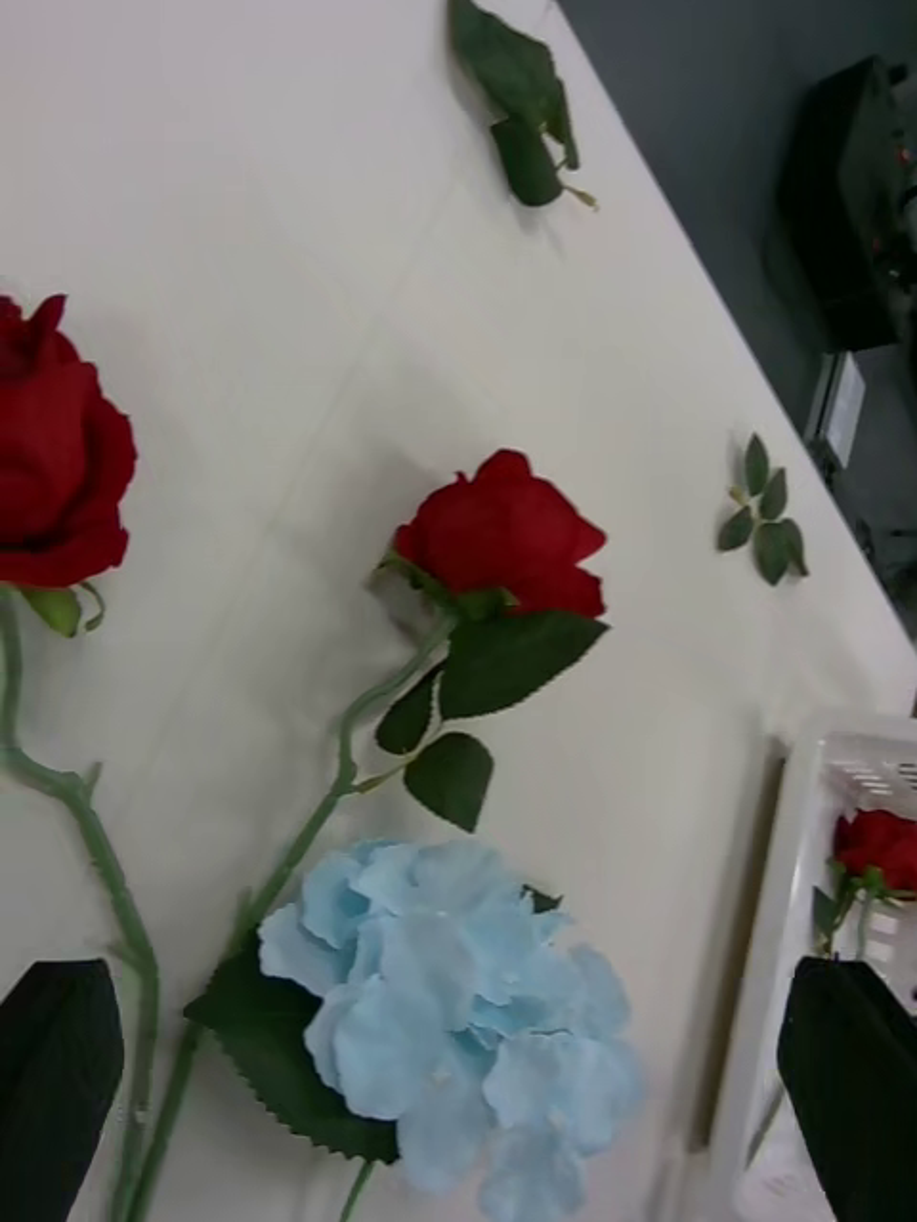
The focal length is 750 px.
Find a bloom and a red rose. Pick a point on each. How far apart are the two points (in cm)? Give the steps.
Bloom: at (438, 995), depth ≈ 24.2 cm
Red rose: at (520, 531), depth ≈ 28.9 cm
Offset across the image ≈ 15.9 cm
Depth offset = 28.9 - 24.2 = 4.7 cm
Total distance = √(offset across the image² + depth offset²) = √(15.9² + 4.7²) = 16.6 cm
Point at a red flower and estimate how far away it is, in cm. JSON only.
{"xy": [887, 842], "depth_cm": 61.4}
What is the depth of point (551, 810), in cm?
40.1
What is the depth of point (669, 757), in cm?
48.5
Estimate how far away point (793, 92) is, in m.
2.37
